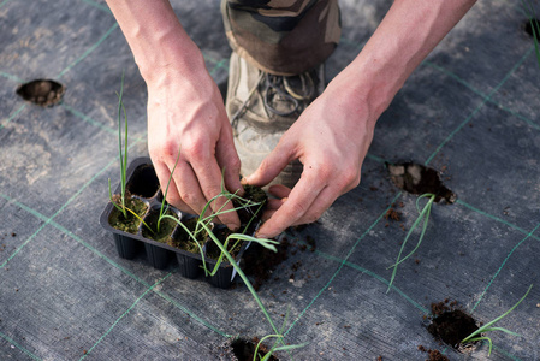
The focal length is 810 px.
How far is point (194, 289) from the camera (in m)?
0.919
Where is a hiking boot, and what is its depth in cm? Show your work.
Location: (267, 112)
Edge pixels: (271, 183), (272, 75)
Apparent size = sqrt((272 - 271)**2 + (183 - 75)**2) = 108 px
True size ~ 14.0 cm
Distance = focal length * true size / apparent size = 810 * 14.0 / 108 = 105.0 cm
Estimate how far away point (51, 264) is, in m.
0.931
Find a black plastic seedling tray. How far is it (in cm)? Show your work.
Location: (154, 248)
Edge pixels: (118, 185), (221, 288)
Apparent size = sqrt((221 - 118)**2 + (288 - 185)**2) = 146 px
True size ~ 16.6 cm
Distance = focal length * true size / apparent size = 810 * 16.6 / 146 = 92.1 cm
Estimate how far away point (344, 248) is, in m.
0.952
